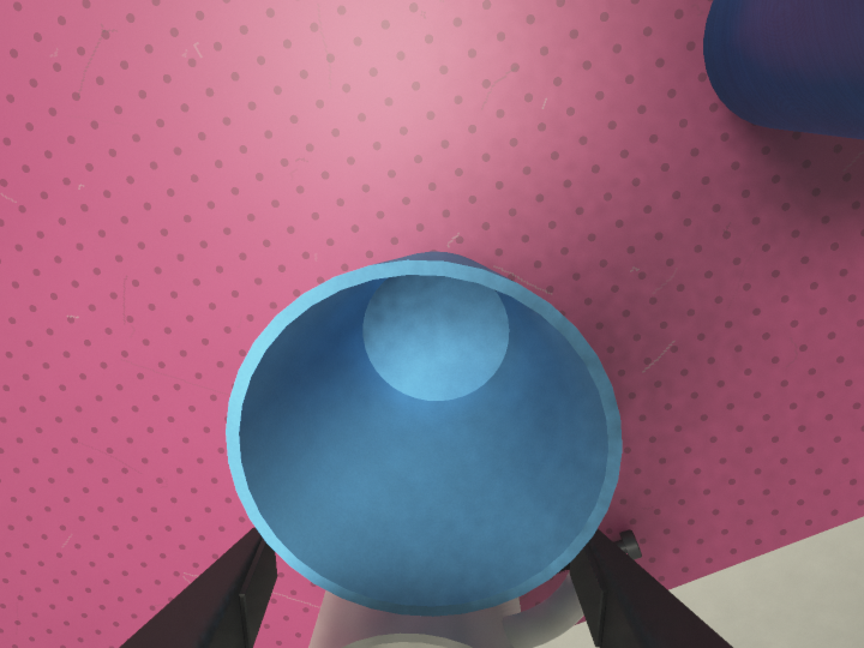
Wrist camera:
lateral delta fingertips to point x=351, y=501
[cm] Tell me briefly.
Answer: 2.1 centimeters to the left or so.
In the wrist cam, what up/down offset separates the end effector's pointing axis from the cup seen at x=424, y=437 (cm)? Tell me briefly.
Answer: Should be 1.1 centimeters up.
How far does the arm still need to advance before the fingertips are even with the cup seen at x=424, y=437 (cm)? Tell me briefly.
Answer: Roughly 4.5 centimeters.
